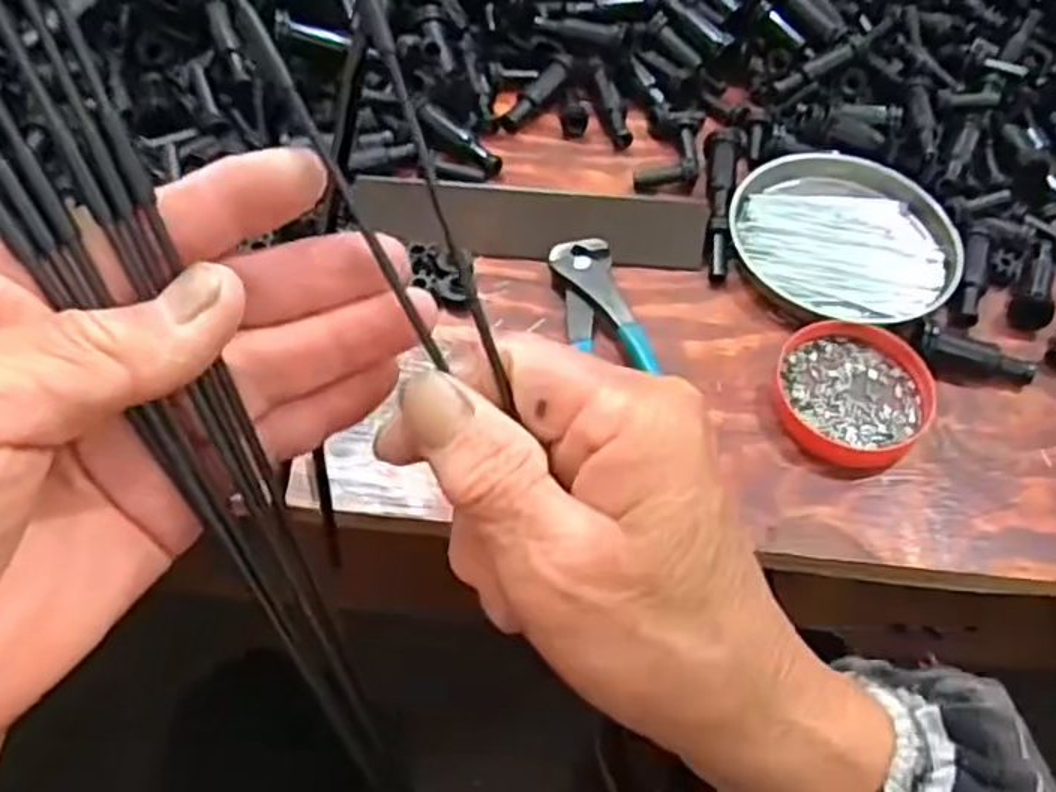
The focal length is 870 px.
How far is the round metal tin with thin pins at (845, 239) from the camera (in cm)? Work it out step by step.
Endpoints: (731, 239), (961, 239)
Physical size ≈ 13.6 cm
Size in pixels = 961 − 731 = 230 px
Distance from the camera = focal length × physical size / size in pixels = 870 × 13.6 / 230 = 51.4 cm
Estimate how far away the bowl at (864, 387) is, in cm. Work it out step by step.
Endpoints: (772, 397), (937, 397)
Physical size ≈ 8.6 cm
Size in pixels = 937 − 772 = 165 px
Distance from the camera = focal length × physical size / size in pixels = 870 × 8.6 / 165 = 45.3 cm
